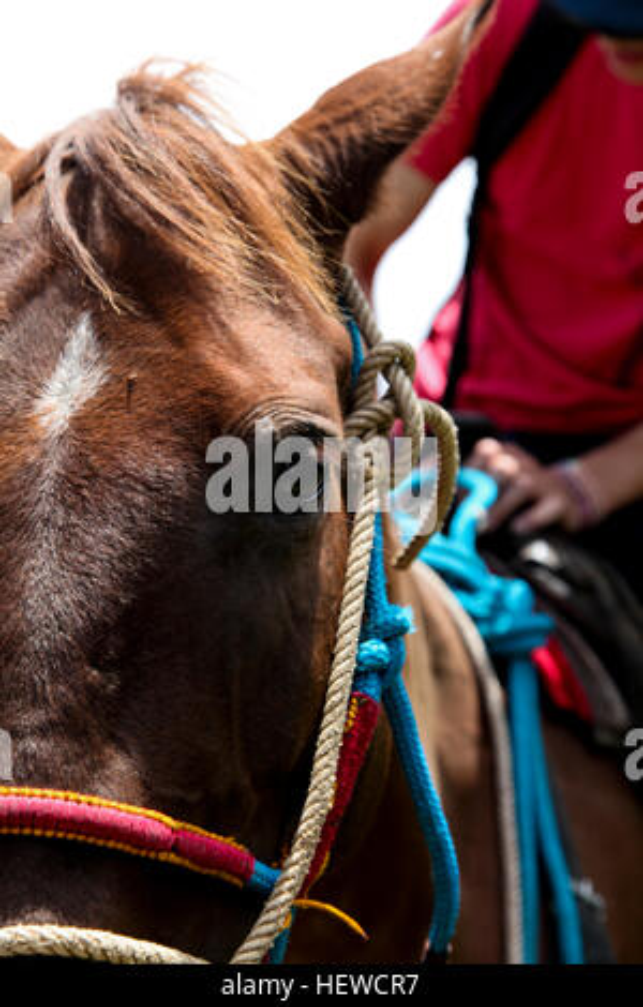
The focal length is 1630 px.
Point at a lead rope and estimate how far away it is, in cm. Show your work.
Position in the image: (354, 583)
Opposite edges: (264, 956), (406, 346)
Span in pixels = √((406 − 264)² + (956 − 346)²) = 626 px
Real span ≈ 32.7 cm
Distance = focal length × real span / span in pixels = 1630 × 32.7 / 626 = 85.1 cm
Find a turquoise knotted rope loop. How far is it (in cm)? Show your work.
Position in the image: (524, 701)
Opposite edges: (464, 470), (571, 963)
Span in pixels = √((571 − 464)² + (963 − 470)²) = 504 px
Real span ≈ 35.3 cm
Distance = focal length × real span / span in pixels = 1630 × 35.3 / 504 = 114.2 cm
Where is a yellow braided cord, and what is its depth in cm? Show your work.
Position in the image: (333, 913)
Opposite edges: (296, 898), (367, 935)
Span in pixels = √((367 − 296)² + (935 − 898)²) = 80 px
Real span ≈ 4.2 cm
Distance = focal length × real span / span in pixels = 1630 × 4.2 / 80 = 85.6 cm
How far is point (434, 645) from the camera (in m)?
1.083
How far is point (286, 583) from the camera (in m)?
0.820
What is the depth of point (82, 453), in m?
0.783
